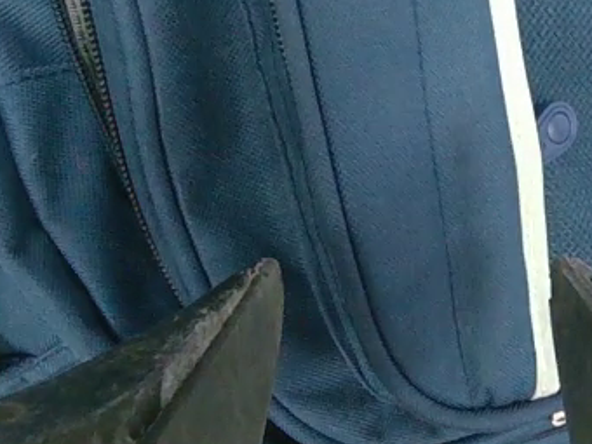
Quick sanity check: point (x=488, y=185) more than 40 centimetres out from the camera? (yes/no)
=> No
Quick sanity check: point (x=60, y=329) more than 11 centimetres out from the camera? (yes/no)
=> Yes
Quick sanity check: point (x=443, y=108) more than 30 centimetres out from the camera? (yes/no)
=> No
Quick sanity check: point (x=481, y=127) more than 15 centimetres out from the camera? (yes/no)
=> Yes
Quick sanity check: point (x=246, y=166) more than 10 centimetres out from the camera? (yes/no)
=> Yes
Quick sanity check: point (x=551, y=98) more than 8.5 centimetres out from the camera? (yes/no)
=> Yes
